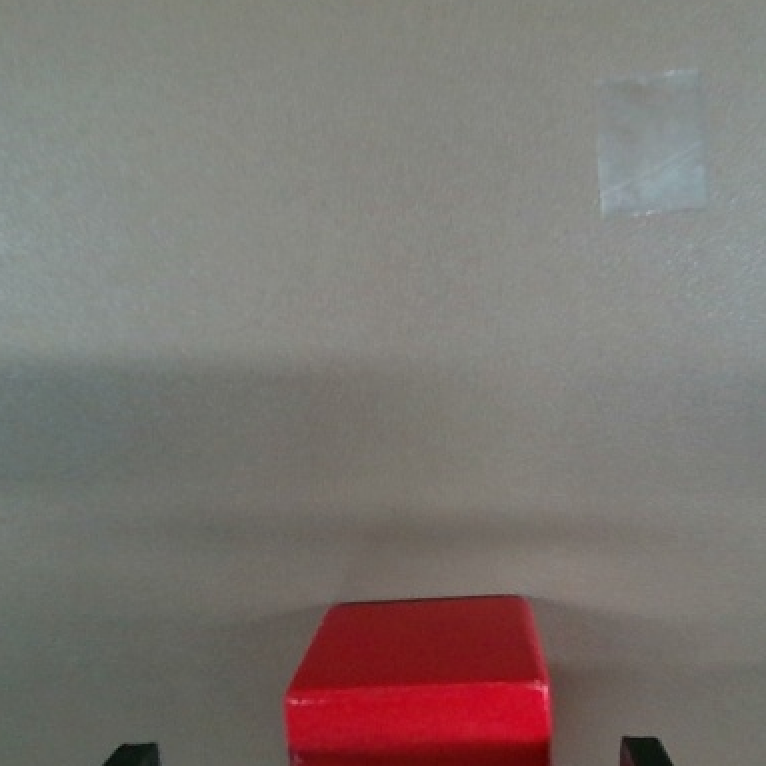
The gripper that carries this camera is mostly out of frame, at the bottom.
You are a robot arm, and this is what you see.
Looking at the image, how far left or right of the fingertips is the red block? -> right: 0.6 cm
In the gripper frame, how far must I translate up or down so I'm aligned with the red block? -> up: 2.1 cm
